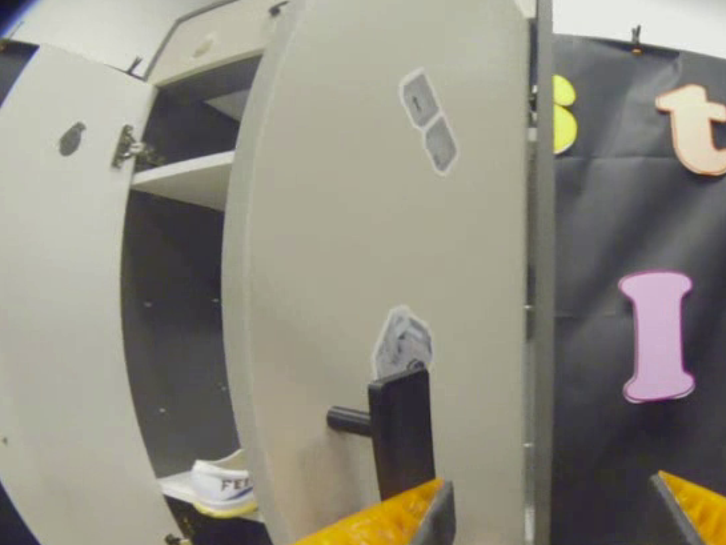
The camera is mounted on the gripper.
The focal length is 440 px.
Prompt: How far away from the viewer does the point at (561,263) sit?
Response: 80.9 cm.

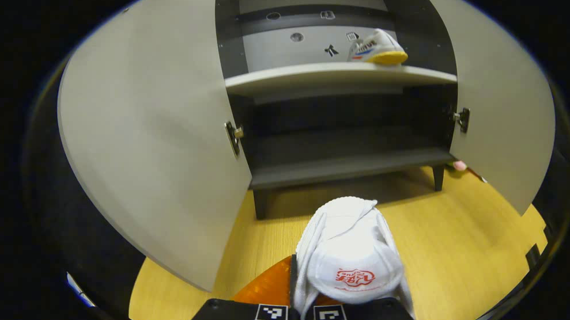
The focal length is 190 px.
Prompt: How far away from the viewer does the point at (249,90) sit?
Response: 34.9 cm.

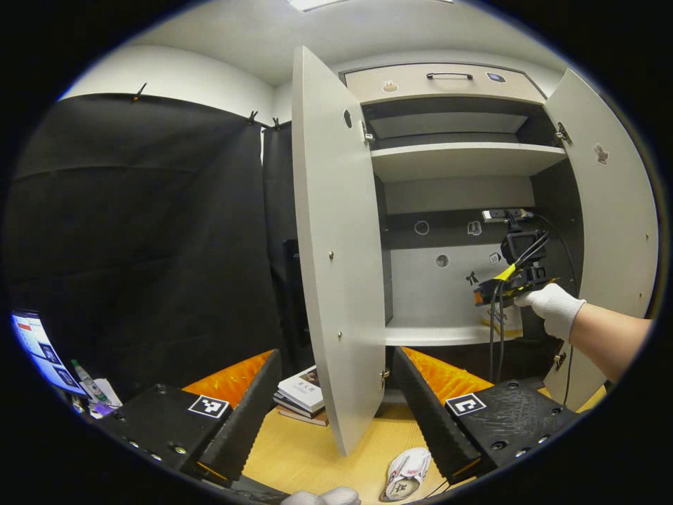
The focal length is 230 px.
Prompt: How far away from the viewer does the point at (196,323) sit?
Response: 64.9 cm.

